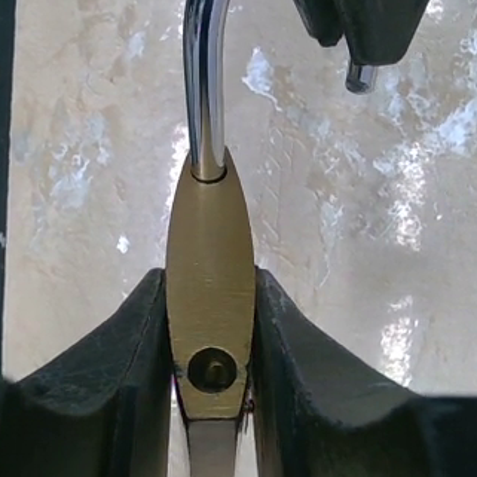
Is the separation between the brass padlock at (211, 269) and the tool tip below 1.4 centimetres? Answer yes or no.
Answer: No
